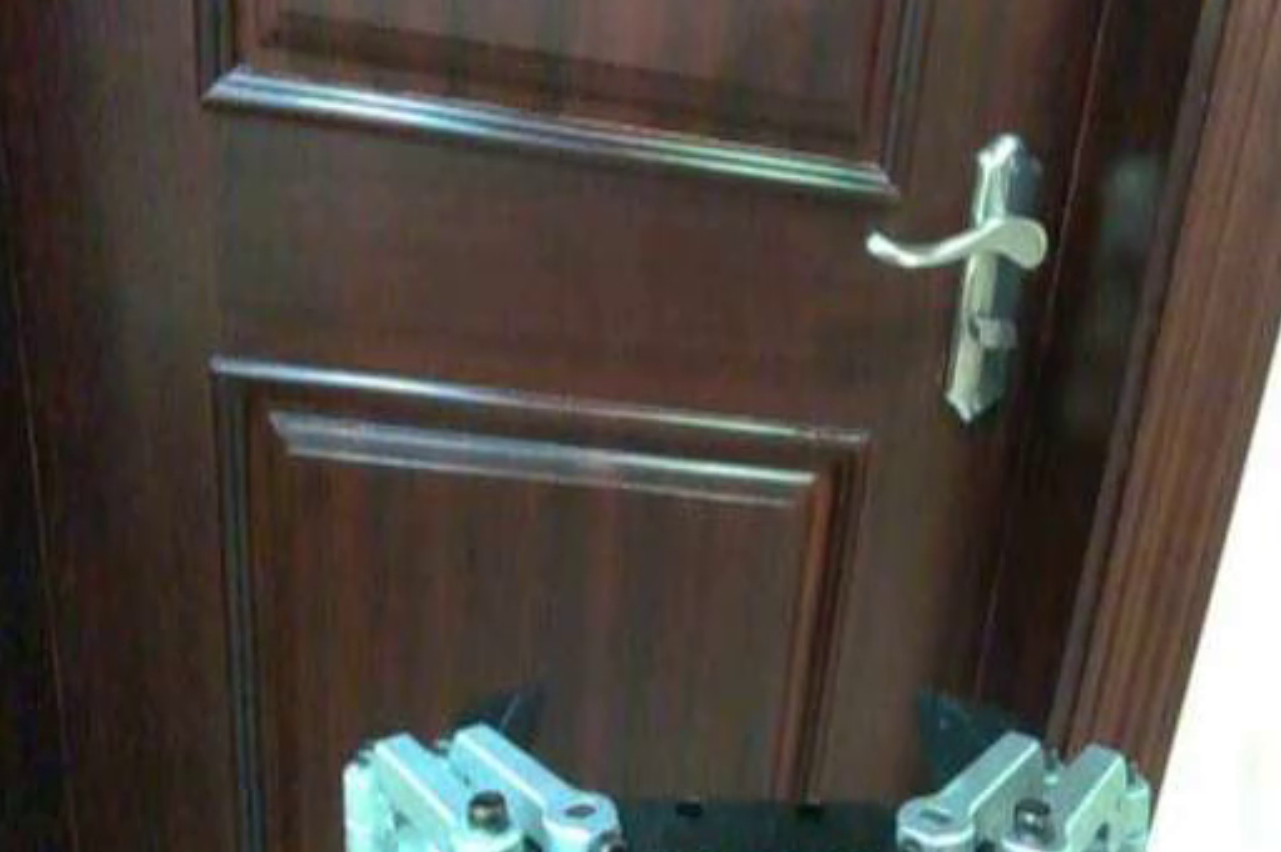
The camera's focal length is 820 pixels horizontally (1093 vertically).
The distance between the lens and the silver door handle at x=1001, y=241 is 51cm.
